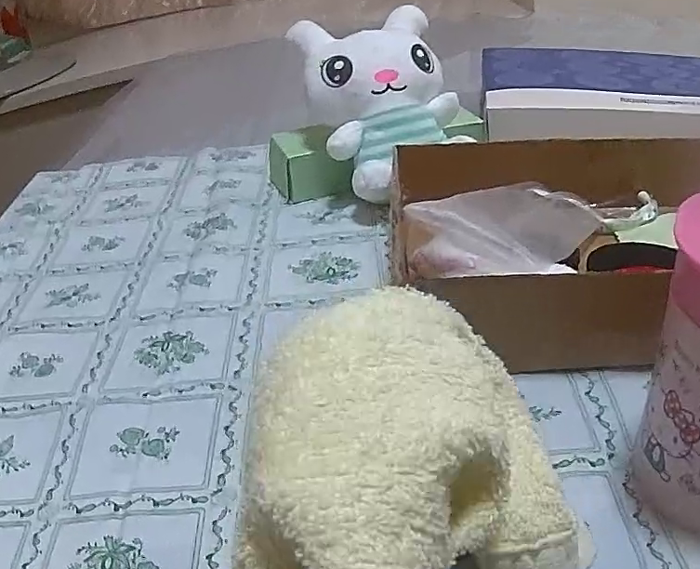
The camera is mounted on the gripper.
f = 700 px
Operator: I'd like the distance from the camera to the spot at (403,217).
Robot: 442 millimeters
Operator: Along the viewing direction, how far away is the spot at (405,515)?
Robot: 112 millimeters
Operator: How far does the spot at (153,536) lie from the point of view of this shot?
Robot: 309 millimeters
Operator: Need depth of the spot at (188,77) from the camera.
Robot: 1109 millimeters
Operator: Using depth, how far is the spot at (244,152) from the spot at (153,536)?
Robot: 506 millimeters
